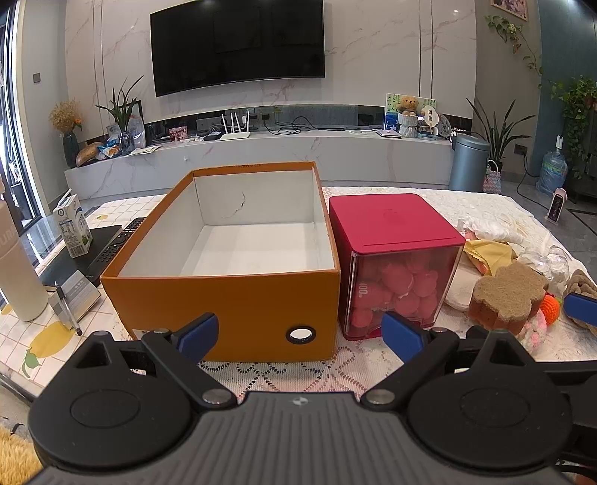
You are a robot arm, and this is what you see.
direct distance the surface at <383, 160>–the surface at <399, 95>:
524 millimetres
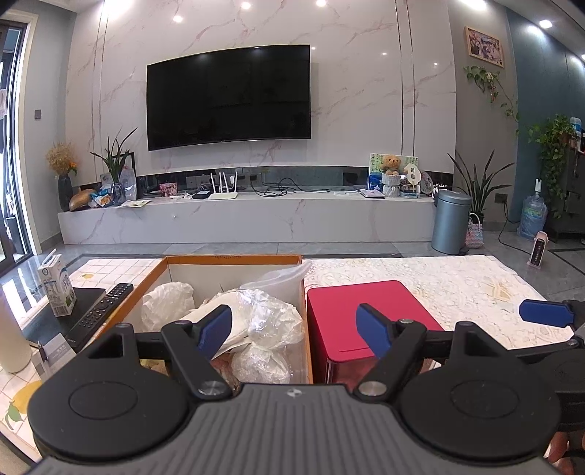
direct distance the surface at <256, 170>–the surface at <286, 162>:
227 millimetres
